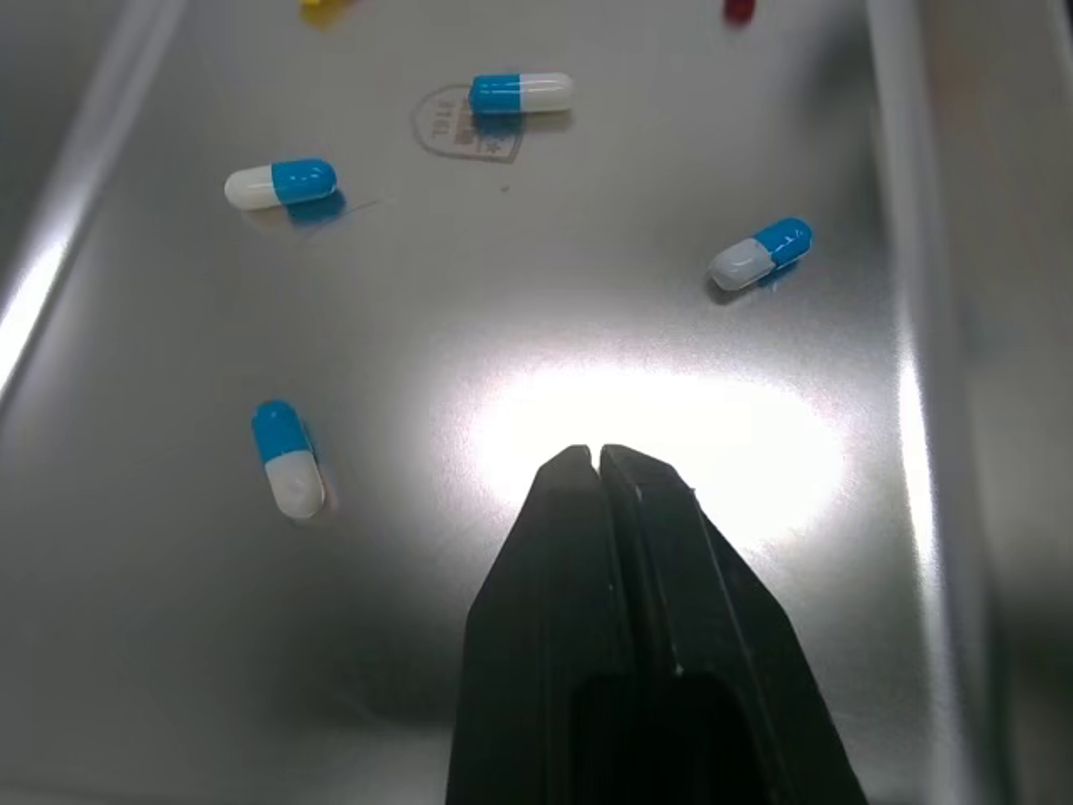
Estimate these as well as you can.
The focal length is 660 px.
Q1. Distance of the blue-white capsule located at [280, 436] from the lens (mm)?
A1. That's 104 mm.

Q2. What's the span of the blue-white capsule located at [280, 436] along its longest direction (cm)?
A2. Approximately 2.0 cm.

